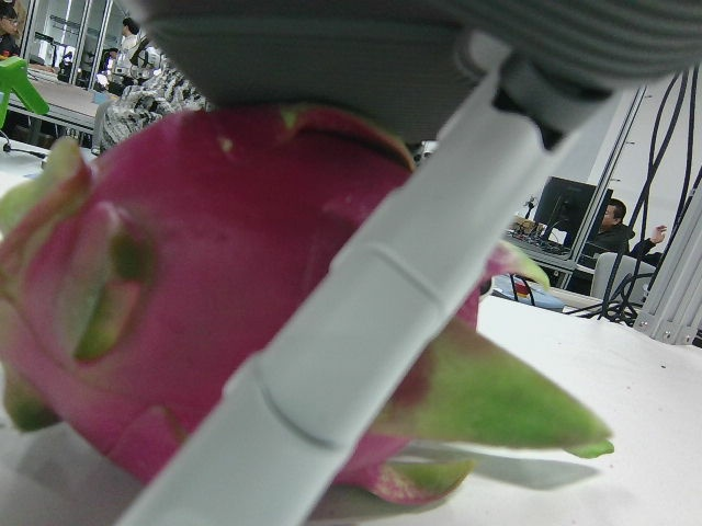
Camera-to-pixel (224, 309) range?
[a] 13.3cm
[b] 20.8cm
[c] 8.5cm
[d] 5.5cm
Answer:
c
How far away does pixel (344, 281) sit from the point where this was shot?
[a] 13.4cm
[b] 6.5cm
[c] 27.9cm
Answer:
b
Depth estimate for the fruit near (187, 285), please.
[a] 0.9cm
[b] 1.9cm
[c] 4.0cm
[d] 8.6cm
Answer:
d
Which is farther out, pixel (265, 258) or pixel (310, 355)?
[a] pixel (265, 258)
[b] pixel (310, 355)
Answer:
a
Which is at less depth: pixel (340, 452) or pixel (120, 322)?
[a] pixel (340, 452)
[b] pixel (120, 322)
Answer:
a
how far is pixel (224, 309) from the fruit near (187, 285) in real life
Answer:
0.8cm
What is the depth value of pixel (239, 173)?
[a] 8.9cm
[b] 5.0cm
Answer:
a
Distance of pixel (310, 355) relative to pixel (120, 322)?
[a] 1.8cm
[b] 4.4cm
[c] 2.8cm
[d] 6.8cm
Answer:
b
